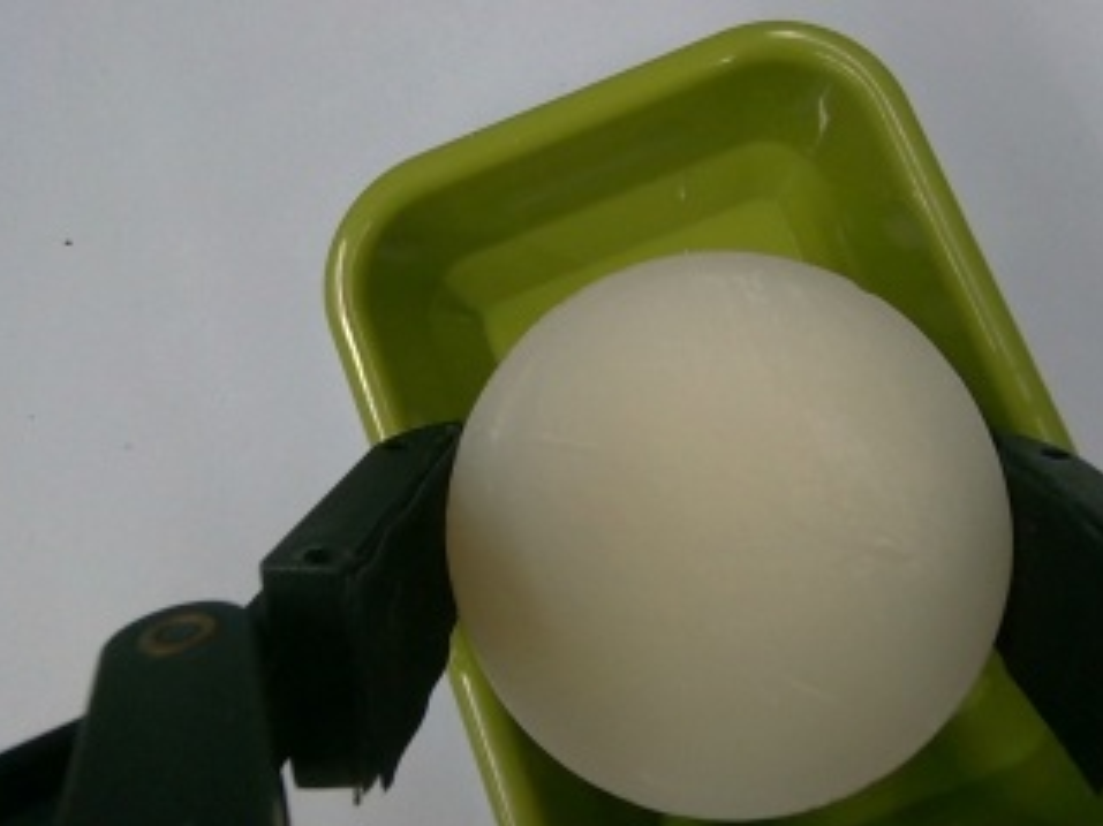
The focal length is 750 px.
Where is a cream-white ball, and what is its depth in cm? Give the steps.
Pixel: (727, 516)
Endpoints: (451, 535), (1007, 535)
Apparent size = 1007 − 451 = 556 px
Actual size ≈ 5.8 cm
Depth = focal length × actual size / apparent size = 750 × 5.8 / 556 = 7.8 cm
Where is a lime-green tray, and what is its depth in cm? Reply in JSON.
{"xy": [745, 146], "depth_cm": 12.8}
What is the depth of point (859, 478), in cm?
7.3
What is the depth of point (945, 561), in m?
0.074
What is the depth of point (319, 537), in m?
0.068
